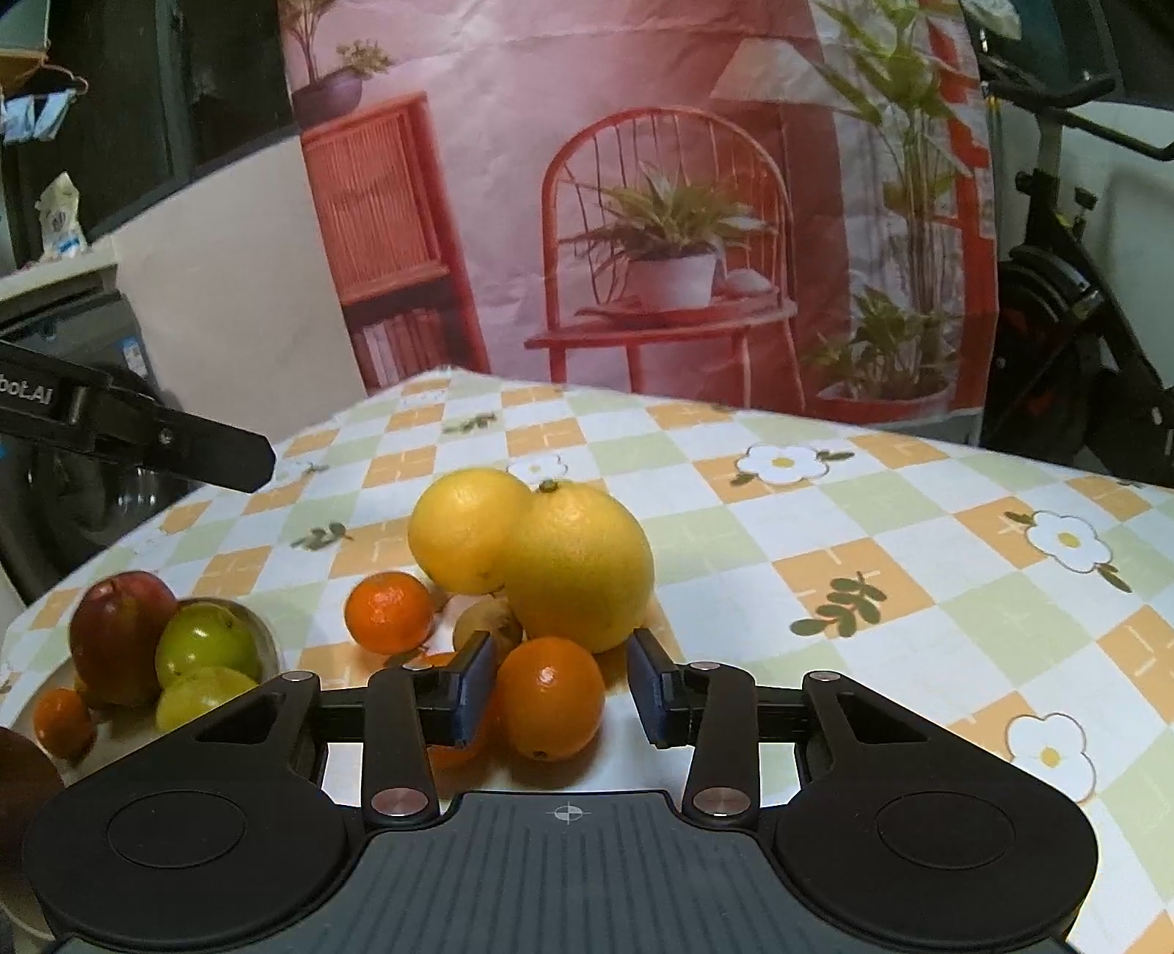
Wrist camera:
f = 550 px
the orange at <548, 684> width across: 3.3cm
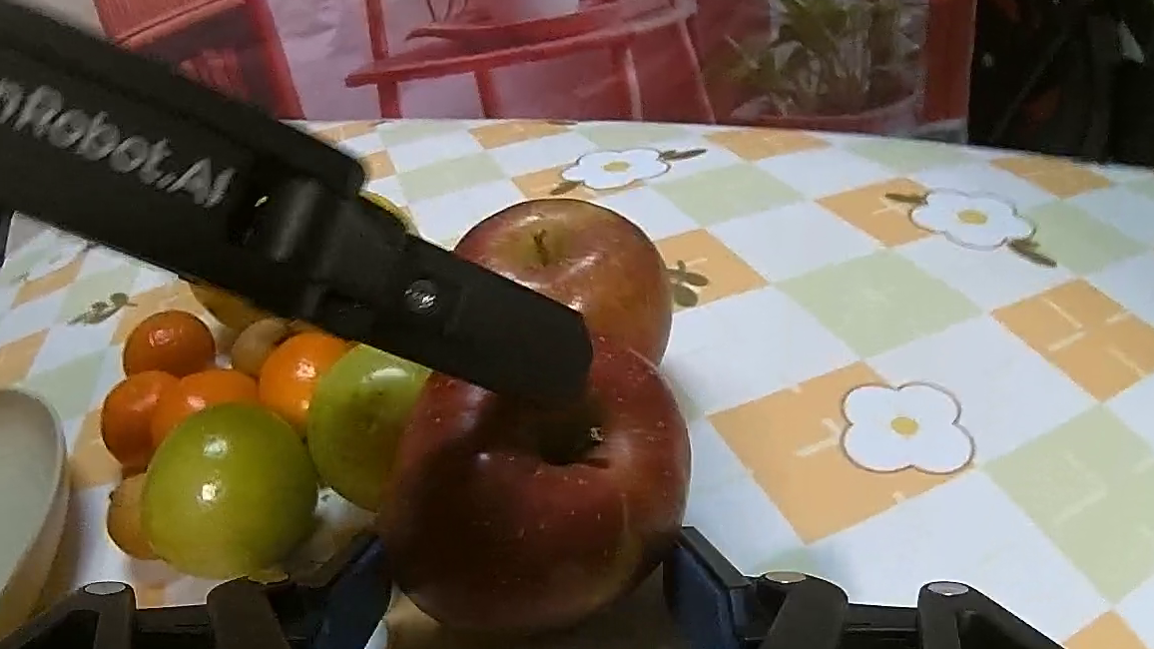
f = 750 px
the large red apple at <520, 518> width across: 3.9cm
